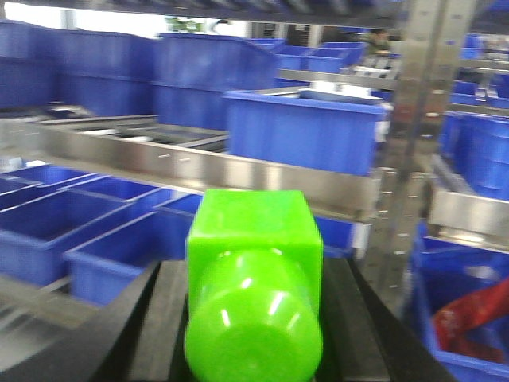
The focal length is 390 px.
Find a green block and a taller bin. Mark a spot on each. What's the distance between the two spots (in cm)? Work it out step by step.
Green block: pixel (254, 239), depth ≈ 9.1 cm
Taller bin: pixel (302, 131), depth ≈ 88.8 cm
Offset across the image ≈ 16.7 cm
Depth offset = 88.8 − 9.1 = 79.7 cm
Distance = √(offset across the image² + depth offset²) = √(16.7² + 79.7²) = 81.4 cm
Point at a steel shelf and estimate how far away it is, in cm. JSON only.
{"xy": [200, 167], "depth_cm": 95.3}
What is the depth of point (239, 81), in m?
1.429
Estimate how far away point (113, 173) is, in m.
1.025
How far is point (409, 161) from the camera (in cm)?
90.5
